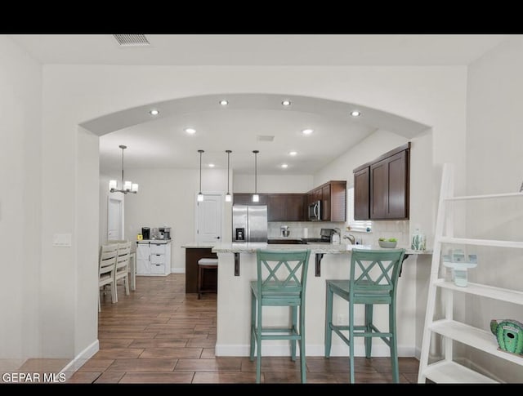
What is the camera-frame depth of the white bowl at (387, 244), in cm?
319.9
